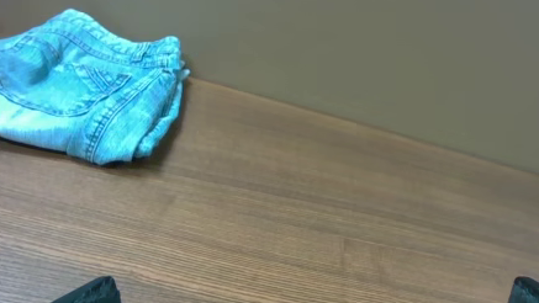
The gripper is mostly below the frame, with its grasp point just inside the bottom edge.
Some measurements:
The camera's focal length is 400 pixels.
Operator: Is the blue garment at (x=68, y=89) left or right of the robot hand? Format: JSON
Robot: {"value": "left"}
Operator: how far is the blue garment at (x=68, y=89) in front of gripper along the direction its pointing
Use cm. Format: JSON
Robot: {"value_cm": 34.1}
